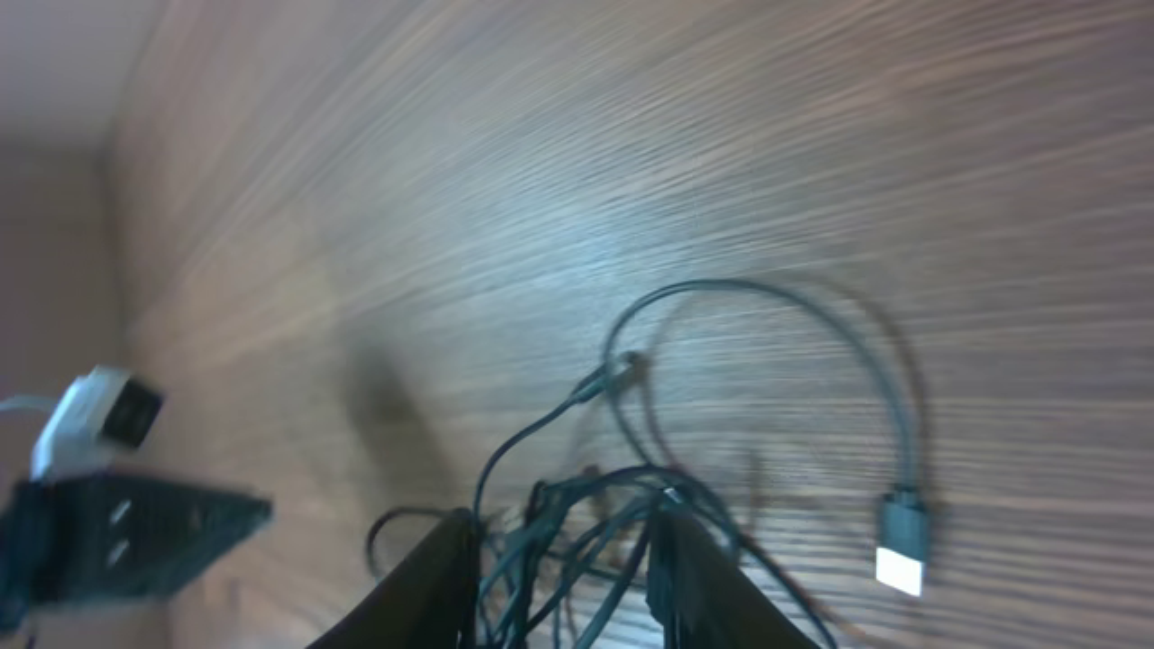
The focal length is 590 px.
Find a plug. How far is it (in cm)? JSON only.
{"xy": [904, 520], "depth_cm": 18.5}
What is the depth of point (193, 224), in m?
0.605
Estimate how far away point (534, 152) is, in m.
0.279
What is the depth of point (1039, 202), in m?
0.158
